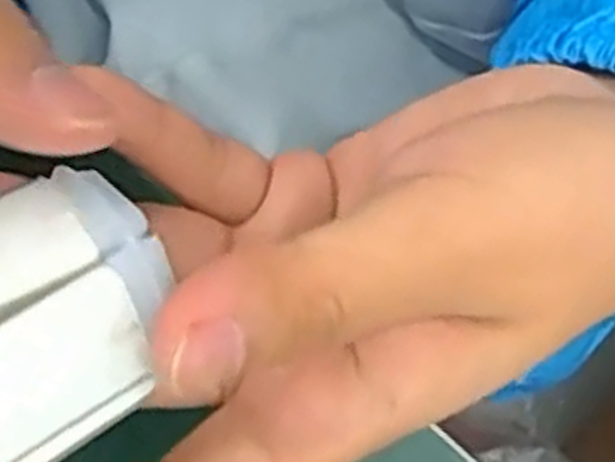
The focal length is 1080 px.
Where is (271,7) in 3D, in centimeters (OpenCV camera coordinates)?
(-1.2, -7.2, 35.2)

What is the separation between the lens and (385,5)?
35.7 centimetres

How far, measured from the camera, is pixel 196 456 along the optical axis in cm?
19.4

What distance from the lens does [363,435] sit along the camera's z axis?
18.9 cm

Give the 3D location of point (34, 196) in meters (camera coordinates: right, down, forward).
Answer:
(-0.043, -0.005, 0.166)

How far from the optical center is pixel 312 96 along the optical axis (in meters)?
0.359

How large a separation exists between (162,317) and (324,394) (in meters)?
0.040

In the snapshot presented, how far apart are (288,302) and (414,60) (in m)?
0.208

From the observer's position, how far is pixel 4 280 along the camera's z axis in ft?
0.513

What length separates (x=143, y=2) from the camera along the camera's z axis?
1.173 feet

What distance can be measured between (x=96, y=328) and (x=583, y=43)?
0.121 meters

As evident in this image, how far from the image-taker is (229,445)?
0.190 m

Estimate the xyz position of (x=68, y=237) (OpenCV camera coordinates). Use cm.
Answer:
(-3.6, 0.1, 16.1)

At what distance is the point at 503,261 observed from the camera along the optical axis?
0.591ft

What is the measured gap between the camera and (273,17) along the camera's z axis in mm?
352
